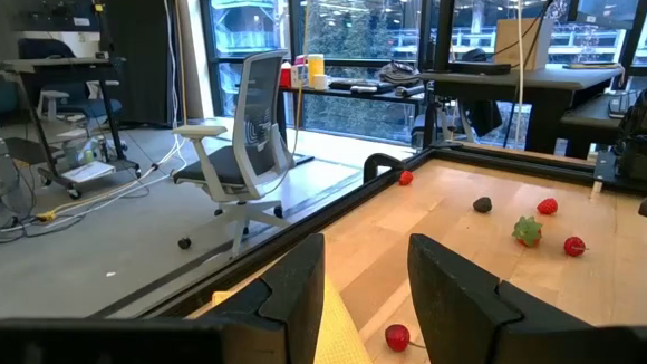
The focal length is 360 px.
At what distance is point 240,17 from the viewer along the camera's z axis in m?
4.326

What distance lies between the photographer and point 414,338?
32.2 centimetres

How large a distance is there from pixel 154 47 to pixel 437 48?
3.613 metres

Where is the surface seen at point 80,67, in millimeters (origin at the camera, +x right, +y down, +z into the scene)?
(-1897, -894, 2870)

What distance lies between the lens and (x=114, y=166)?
3084 mm

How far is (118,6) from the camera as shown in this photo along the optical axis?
373.8 centimetres

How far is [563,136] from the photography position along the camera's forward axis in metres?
0.931

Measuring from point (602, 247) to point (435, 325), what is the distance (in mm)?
504

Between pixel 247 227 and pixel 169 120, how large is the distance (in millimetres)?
2428

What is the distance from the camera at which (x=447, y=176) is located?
70.1cm

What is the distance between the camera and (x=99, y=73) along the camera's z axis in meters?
2.967

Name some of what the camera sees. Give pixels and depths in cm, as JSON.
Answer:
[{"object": "strawberry", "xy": [398, 337], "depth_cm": 30.8}]

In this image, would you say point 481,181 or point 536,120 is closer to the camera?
point 481,181

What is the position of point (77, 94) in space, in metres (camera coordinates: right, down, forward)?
(-2.185, -0.778, 3.258)

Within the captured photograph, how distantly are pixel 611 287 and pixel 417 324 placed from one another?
0.231 meters

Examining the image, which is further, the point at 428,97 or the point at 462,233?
the point at 428,97

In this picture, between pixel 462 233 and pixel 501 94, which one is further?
pixel 501 94

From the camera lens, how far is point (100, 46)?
3094 millimetres
